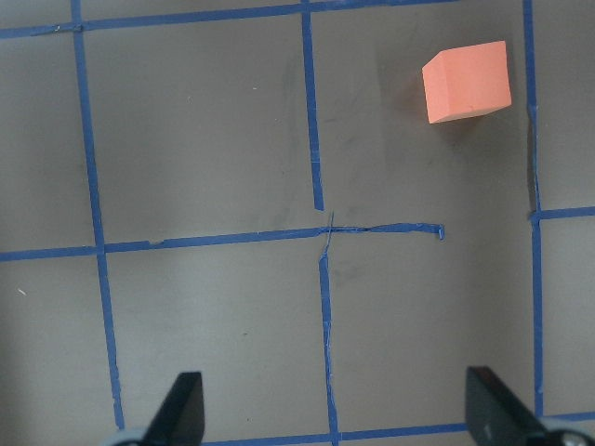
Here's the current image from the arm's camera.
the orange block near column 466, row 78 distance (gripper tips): 35 cm
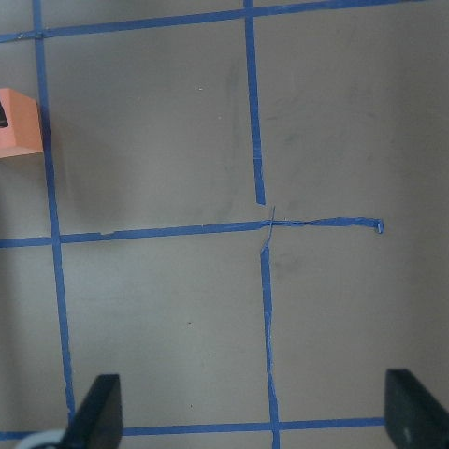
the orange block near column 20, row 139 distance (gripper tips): 40 cm
